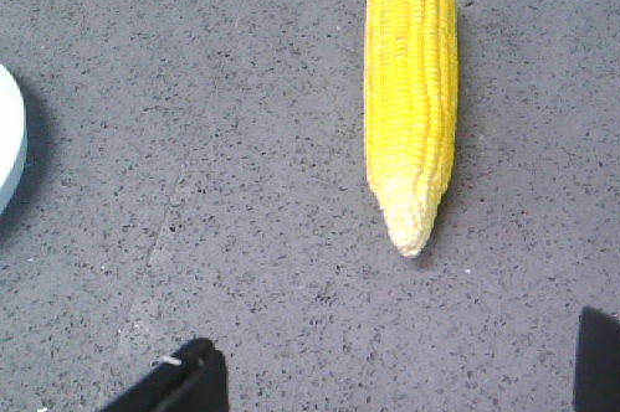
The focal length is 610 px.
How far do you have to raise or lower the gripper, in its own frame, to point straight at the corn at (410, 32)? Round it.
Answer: up by 0.05 m
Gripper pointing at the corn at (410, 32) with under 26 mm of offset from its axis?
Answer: no
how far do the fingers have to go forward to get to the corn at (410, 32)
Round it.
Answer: 0.22 m
